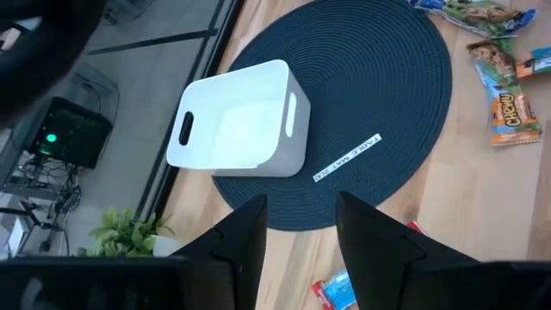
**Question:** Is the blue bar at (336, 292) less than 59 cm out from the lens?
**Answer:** yes

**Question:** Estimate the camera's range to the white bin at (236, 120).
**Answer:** around 46.4 cm

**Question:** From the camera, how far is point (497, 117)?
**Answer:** around 26.4 cm

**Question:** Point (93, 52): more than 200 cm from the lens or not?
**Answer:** yes

